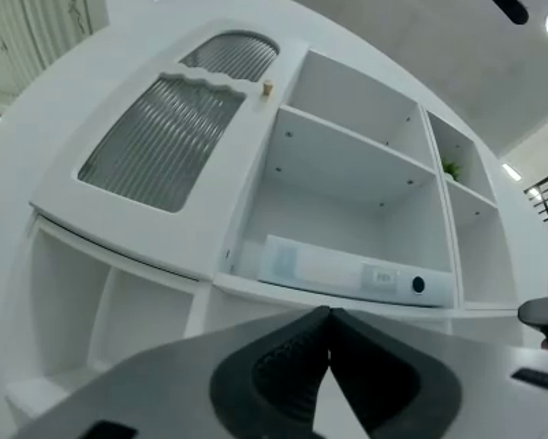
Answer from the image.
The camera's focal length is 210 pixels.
d_depth(the spot at pixel [448, 167], the spot at pixel [442, 296]): 23 cm
the spot at pixel [362, 152] distance from viewpoint: 39 cm
depth of the spot at pixel [230, 214]: 25 cm
line length the spot at pixel [448, 167] to the spot at pixel [420, 175]: 23 cm
lens-to-spot at pixel [402, 189] distance: 46 cm
true distance the spot at pixel [402, 189] to the spot at pixel [230, 214]: 44 cm
straight-line distance the spot at pixel [442, 296] to the spot at pixel [362, 152]: 32 cm
nearer of the spot at pixel [249, 156] and the spot at pixel [420, 175]: the spot at pixel [249, 156]
